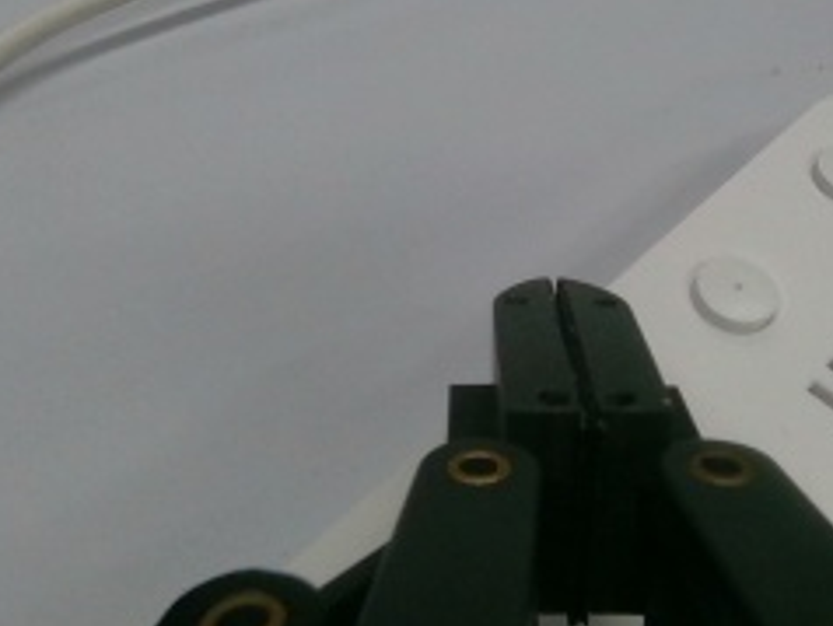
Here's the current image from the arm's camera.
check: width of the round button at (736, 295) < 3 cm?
Yes

